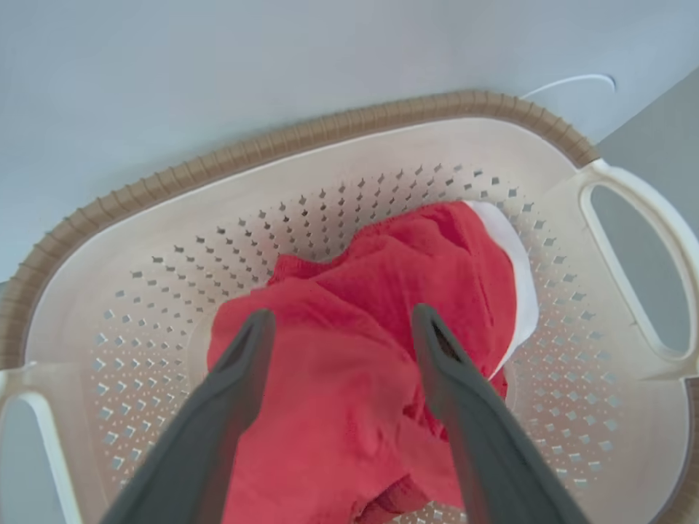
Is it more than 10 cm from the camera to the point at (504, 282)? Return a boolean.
true
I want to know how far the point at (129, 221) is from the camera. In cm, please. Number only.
15.8
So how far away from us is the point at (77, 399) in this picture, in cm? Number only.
16.0
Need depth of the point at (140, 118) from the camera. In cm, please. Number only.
12.4
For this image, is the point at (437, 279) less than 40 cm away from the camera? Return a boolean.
true
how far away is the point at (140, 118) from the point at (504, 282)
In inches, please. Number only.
6.8
